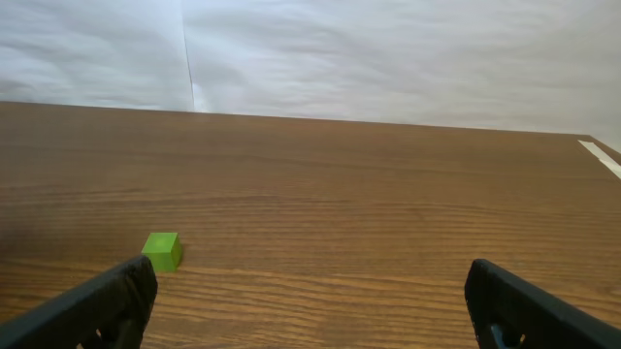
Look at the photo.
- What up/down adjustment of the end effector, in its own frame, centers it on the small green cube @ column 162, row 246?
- Down: 122 mm.
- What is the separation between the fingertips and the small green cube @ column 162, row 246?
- 240 mm.
